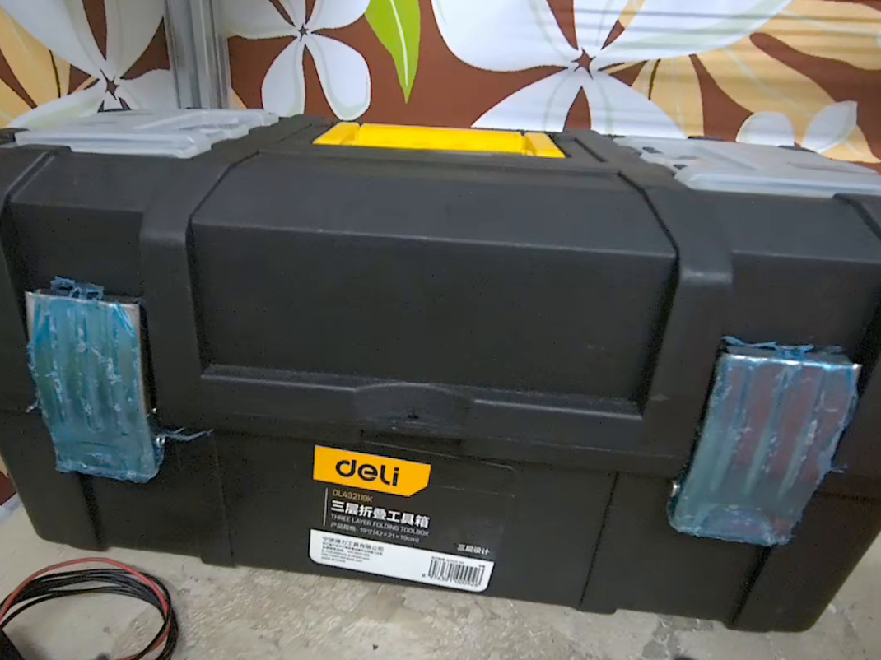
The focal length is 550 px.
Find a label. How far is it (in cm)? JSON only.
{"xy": [336, 549], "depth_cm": 25.8}
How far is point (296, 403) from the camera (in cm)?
21.1
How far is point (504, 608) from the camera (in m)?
0.27
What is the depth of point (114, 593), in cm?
26.1
